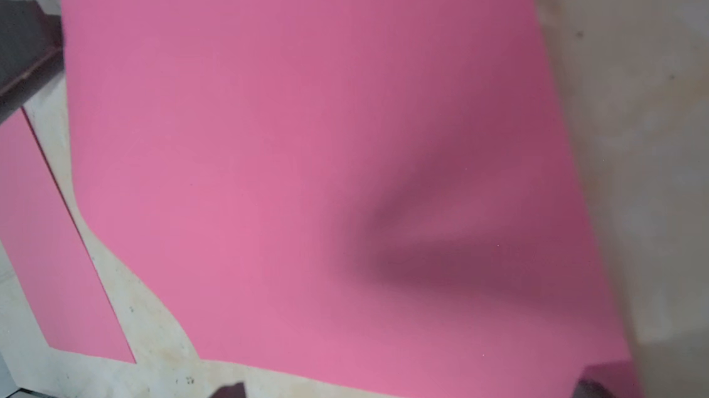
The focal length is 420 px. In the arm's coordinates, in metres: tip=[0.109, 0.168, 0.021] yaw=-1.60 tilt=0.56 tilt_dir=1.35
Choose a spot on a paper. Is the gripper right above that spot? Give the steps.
Paper: pixel (327, 182)
Going straight down, the gripper lands at: (441, 352)
Gap right in the image ≈ -0.032 m
Gap up in the image ≈ 0.036 m
Image right, in the arm's axes = (cos(yaw), sin(yaw)) = (cos(-1.60), sin(-1.60)) = (-0.029, -1.000)
Image up, in the arm's axes = (-sin(yaw), cos(yaw)) = (1.000, -0.029)
Move = gap right × image right + gap up × image up = -0.032 × (-0.029, -1.000) + 0.036 × (1.000, -0.029) = (0.037, 0.031) m
New position = tip + move = (0.109, 0.168) + (0.037, 0.031) = (0.146, 0.199) m
Distance to move = √(0.037² + 0.031²) = 0.048 m
Lined up (within 0.02 m)? 0.048 ≥ 0.02, so no
